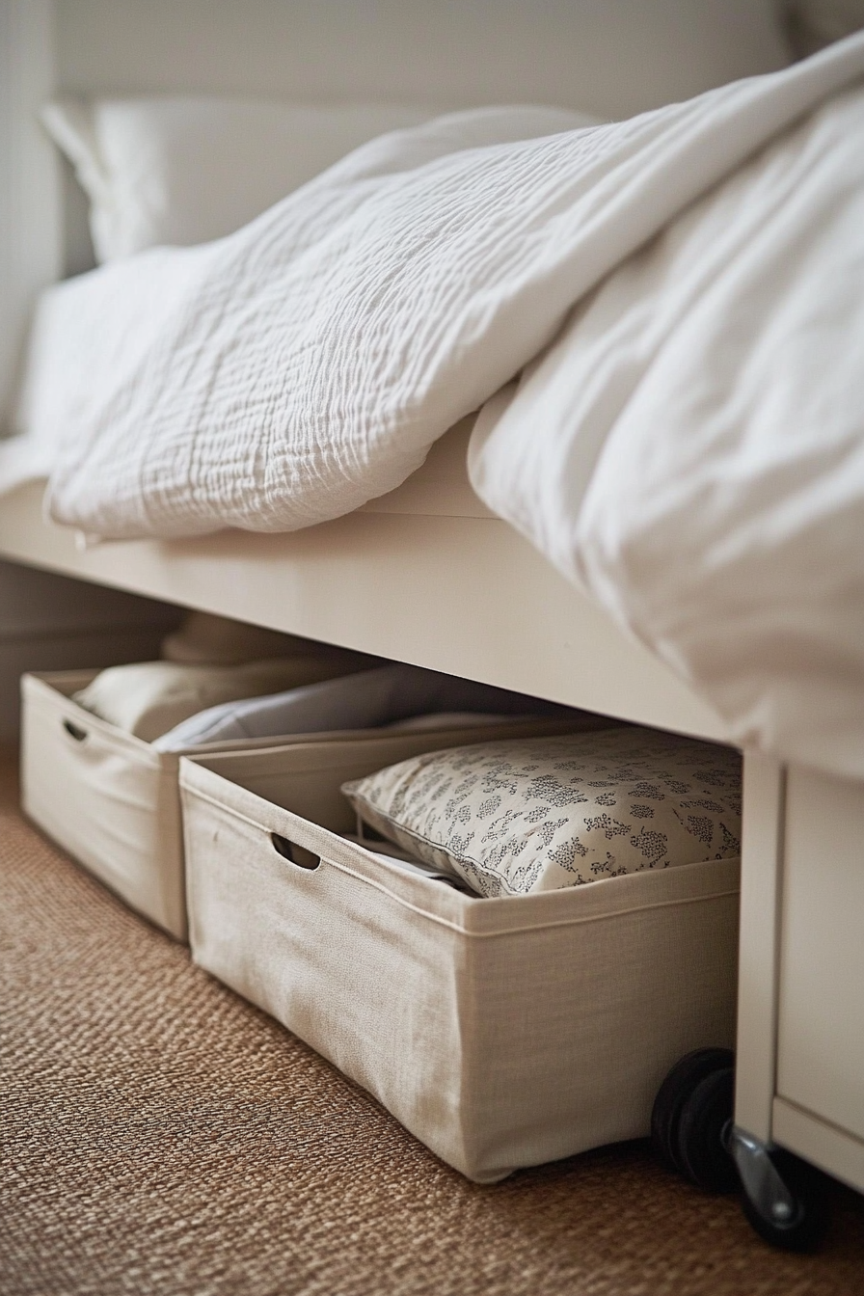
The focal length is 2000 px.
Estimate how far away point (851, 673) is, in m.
1.228
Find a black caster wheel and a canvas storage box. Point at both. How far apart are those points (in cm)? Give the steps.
Black caster wheel: at (697, 1119), depth ≈ 150.5 cm
Canvas storage box: at (452, 964), depth ≈ 149.8 cm
Difference in the image plane ≈ 21.8 cm
Depth difference = 150.5 − 149.8 = 0.7 cm
Total distance = √(difference in the image plane² + depth difference²) = √(21.8² + 0.7²) = 21.8 cm
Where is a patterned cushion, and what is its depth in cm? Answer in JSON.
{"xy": [559, 807], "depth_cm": 166.5}
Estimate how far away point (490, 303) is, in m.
1.437
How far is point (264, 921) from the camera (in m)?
1.810
